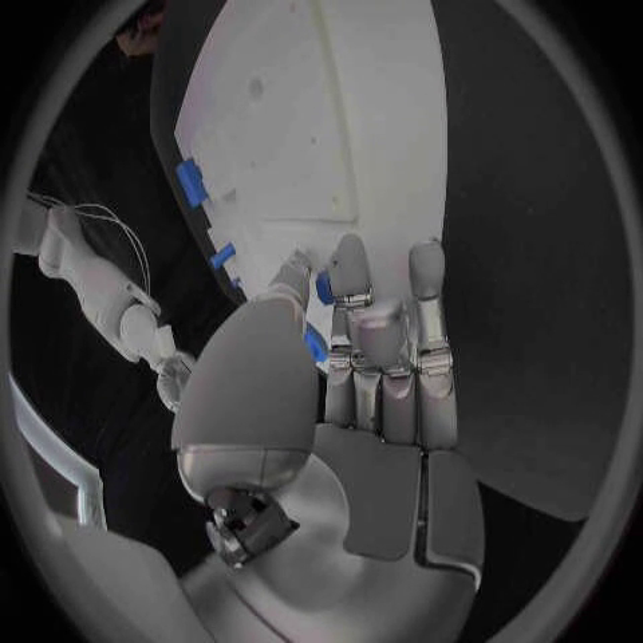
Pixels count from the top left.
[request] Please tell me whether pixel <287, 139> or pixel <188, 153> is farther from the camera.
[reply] Pixel <188, 153> is more distant.
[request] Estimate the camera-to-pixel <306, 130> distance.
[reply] Close to 8.1 cm.
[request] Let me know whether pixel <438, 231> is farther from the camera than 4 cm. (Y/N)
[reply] Y
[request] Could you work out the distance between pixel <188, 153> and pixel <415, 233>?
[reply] Roughly 32.4 cm.
